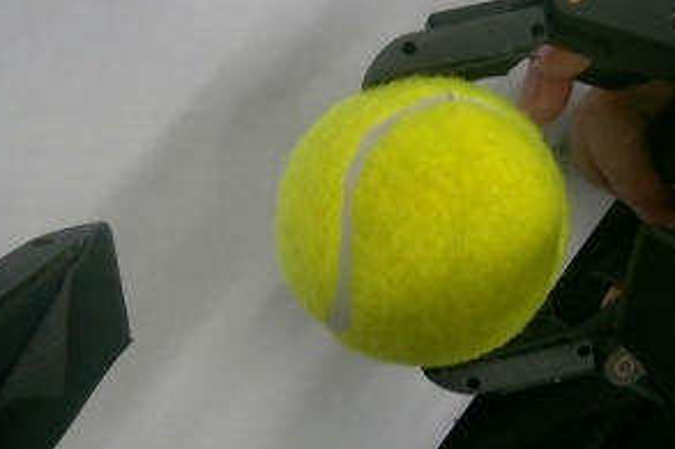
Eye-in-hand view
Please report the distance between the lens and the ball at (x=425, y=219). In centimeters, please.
Somewhere near 9 cm.
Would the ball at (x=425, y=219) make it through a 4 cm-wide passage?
Nope
